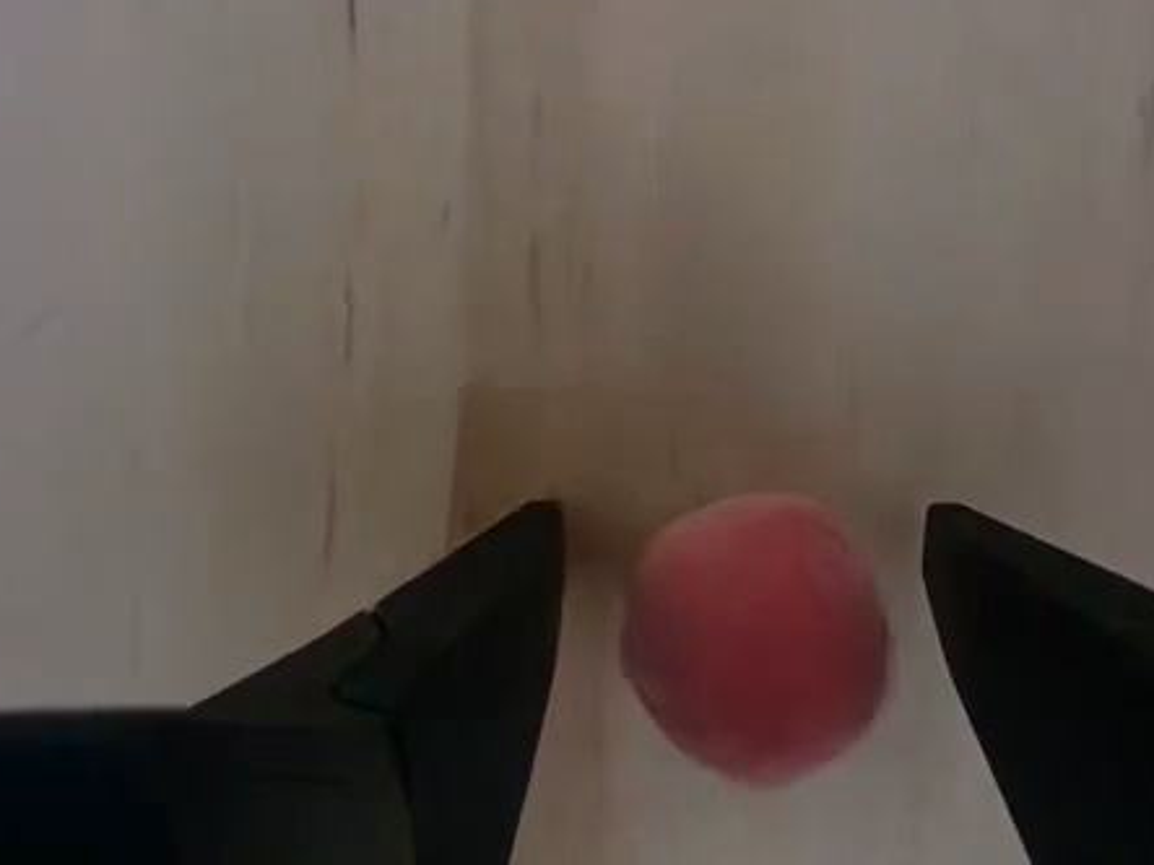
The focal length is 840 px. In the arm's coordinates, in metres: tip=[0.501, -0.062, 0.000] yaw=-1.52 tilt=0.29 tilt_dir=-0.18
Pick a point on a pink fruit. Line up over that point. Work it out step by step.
Pink fruit: at (760, 632)
Going straight down, the gripper lands at: (749, 552)
Offset right in the image ~ -0.001 m
Offset up in the image ~ -0.004 m
Image right, in the arm's axes = (cos(yaw), sin(yaw)) = (cos(-1.52), sin(-1.52)) = (0.051, -0.999)
Image up, in the arm's axes = (-sin(yaw), cos(yaw)) = (0.999, 0.051)
Move = offset right * image right + offset up * image up = -0.001 * (0.051, -0.999) + (-0.004) * (0.999, 0.051) = (-0.004, 0.001) m
New position = tip + move = (0.501, -0.062) + (-0.004, 0.001) = (0.497, -0.061) m
Length of the move = sqrt((-0.004)**2 + 0.001**2) = 0.004 m
Lined up before moving (within 0.02 m)? 0.004 < 0.02, so yes
